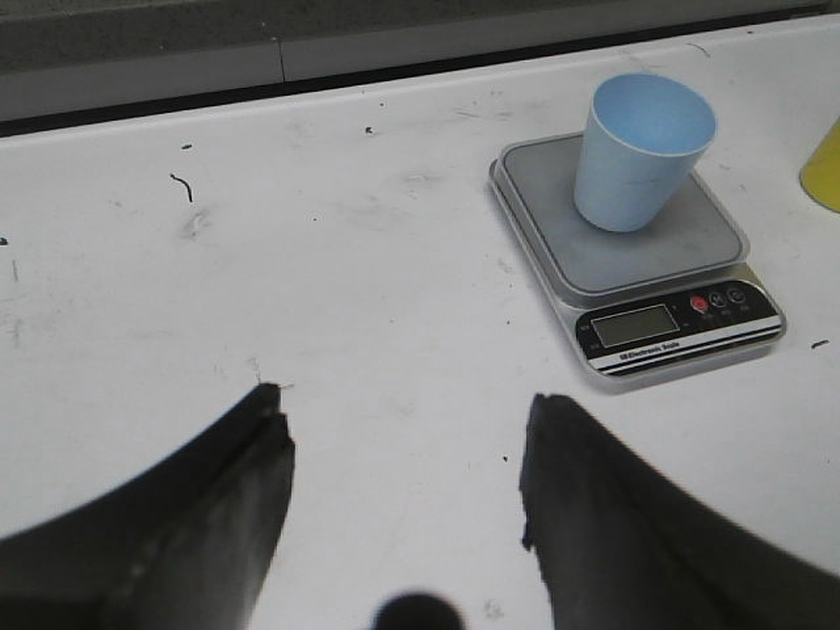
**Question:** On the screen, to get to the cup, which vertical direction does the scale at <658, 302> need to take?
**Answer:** up

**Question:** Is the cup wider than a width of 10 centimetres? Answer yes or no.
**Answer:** no

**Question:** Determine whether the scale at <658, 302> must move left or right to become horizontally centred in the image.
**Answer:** left

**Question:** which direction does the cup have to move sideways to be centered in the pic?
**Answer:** left

